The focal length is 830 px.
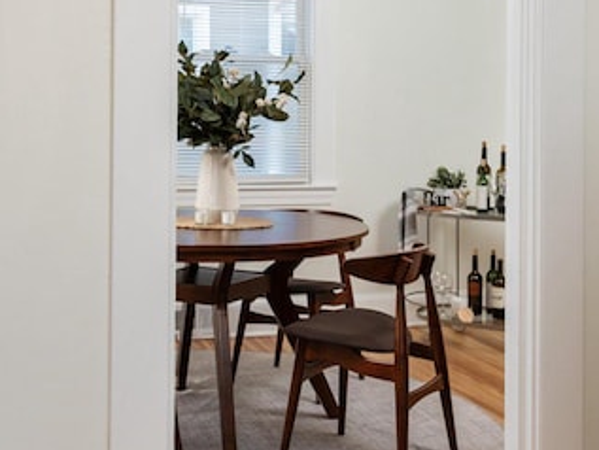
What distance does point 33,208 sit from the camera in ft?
5.07

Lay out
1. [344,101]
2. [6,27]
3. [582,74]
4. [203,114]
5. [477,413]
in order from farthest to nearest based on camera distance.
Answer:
1. [344,101]
2. [477,413]
3. [203,114]
4. [582,74]
5. [6,27]

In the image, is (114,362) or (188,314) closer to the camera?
(114,362)

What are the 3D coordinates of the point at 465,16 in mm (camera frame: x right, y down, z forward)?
(1090, -1372, 5450)

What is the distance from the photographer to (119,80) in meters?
1.56

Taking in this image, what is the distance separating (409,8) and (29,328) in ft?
14.0

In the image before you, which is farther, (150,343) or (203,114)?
(203,114)

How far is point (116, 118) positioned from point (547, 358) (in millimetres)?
1175

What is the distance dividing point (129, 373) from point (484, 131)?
171 inches

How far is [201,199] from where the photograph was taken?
3.35 meters

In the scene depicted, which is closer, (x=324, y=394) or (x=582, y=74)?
(x=582, y=74)

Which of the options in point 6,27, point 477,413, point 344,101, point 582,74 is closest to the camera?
point 6,27

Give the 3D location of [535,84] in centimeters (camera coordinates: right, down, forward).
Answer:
(56, -34, 200)

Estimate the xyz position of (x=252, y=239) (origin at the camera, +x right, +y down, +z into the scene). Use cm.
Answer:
(-17, 5, 295)

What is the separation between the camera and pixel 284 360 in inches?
182

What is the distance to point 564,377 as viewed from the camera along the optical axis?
206 centimetres

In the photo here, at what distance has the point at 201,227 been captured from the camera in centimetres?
323

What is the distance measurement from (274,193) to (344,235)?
199 centimetres

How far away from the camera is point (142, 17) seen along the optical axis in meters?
1.55

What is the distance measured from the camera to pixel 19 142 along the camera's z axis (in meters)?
1.53

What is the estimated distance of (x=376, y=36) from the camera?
5.26m

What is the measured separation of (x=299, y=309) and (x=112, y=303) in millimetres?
2353

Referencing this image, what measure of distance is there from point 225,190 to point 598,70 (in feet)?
5.40
